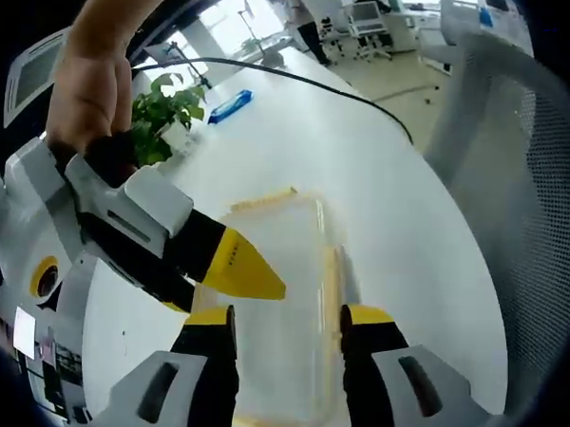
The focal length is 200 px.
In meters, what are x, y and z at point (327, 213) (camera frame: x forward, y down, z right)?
(0.224, -0.001, 0.048)

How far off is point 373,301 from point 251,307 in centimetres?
12.5

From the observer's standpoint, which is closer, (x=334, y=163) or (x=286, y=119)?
(x=334, y=163)

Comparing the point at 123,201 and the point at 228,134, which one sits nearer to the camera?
the point at 123,201

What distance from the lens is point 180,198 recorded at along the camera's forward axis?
8.0 cm

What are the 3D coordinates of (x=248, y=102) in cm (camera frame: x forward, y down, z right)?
(60.0, -37.8, -12.4)

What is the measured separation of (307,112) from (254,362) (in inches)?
16.70

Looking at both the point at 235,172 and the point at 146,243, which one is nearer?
the point at 146,243

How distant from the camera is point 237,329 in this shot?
0.189 meters

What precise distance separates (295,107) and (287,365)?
0.465 m

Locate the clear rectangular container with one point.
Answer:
(279,318)

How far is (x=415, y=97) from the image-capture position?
4.408 ft

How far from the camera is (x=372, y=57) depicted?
2.186 meters

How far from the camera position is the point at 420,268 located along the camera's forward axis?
0.474ft

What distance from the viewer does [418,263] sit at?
148 mm

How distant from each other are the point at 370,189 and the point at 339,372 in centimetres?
19.1

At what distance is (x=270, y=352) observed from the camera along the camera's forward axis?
0.161 meters

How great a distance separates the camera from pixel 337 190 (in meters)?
0.234
